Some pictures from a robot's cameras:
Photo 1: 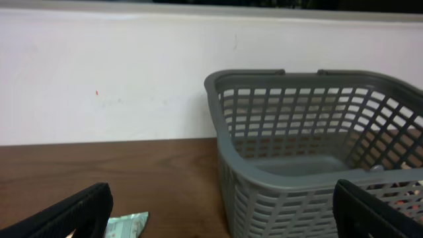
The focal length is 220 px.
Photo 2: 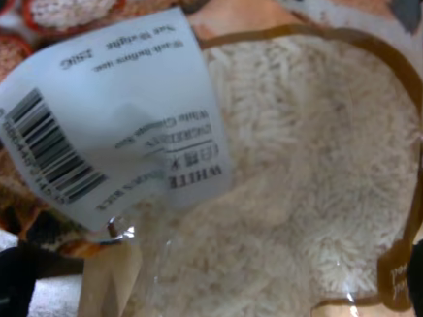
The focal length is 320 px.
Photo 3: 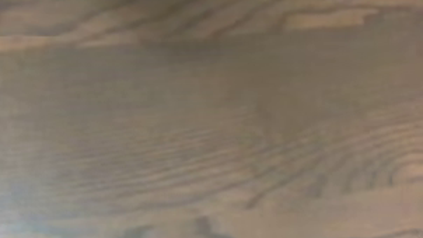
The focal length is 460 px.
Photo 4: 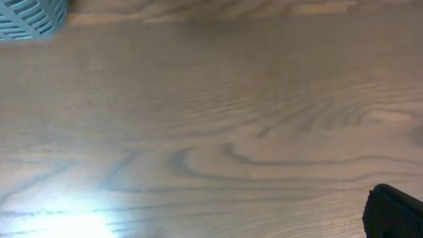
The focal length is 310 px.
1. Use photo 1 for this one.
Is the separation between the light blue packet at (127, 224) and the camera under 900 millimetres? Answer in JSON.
{"value": true}
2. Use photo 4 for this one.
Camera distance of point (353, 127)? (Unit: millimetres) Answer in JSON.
{"value_mm": 494}
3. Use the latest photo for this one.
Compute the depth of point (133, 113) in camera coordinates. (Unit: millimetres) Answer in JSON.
{"value_mm": 412}
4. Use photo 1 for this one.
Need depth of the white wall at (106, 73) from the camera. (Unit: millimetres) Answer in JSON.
{"value_mm": 543}
